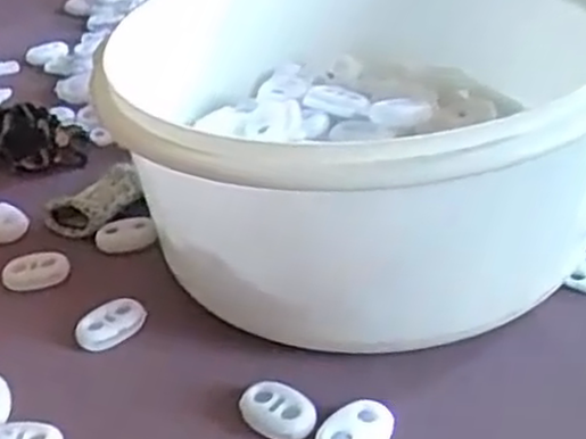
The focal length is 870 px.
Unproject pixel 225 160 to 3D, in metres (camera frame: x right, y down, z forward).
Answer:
(-0.016, -0.014, 0.211)

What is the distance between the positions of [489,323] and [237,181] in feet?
0.285

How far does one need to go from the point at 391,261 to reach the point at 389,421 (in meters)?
0.043

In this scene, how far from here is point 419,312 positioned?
0.776 feet

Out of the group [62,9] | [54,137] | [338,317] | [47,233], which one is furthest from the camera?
[62,9]

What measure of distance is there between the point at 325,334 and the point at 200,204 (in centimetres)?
5.4

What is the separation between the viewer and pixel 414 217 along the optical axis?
0.210m

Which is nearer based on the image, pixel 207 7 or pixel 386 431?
pixel 386 431

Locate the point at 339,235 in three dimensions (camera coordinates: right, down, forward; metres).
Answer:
(0.012, 0.004, 0.215)

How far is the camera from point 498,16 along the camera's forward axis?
1.068 ft

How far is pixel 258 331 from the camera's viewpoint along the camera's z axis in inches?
10.11

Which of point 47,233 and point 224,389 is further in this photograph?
point 47,233

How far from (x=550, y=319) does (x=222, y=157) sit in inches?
4.45

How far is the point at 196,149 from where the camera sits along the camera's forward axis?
216 millimetres

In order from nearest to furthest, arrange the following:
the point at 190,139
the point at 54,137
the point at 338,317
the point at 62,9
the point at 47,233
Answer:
the point at 190,139, the point at 338,317, the point at 47,233, the point at 54,137, the point at 62,9

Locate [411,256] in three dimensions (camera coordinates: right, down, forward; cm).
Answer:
(3.0, 0.9, 22.1)

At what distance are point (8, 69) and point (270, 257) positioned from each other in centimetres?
29.0

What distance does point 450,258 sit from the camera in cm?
22.3

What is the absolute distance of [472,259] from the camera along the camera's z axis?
8.83 inches

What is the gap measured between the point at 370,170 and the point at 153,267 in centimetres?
12.0

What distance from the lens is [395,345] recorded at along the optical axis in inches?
9.66

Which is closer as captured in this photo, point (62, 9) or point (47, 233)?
point (47, 233)

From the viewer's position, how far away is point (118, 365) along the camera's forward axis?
0.265m
